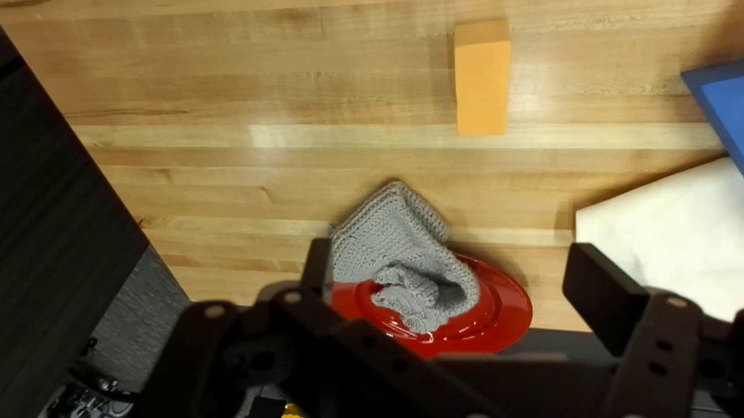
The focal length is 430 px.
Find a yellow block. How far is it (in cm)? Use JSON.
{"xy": [482, 80], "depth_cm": 29.6}
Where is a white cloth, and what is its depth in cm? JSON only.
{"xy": [669, 231], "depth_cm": 37.9}
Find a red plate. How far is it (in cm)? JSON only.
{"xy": [506, 313], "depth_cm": 53.9}
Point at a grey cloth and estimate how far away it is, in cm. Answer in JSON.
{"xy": [378, 243], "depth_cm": 43.1}
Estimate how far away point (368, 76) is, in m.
0.348
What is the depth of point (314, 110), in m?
0.377
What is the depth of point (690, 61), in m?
0.308
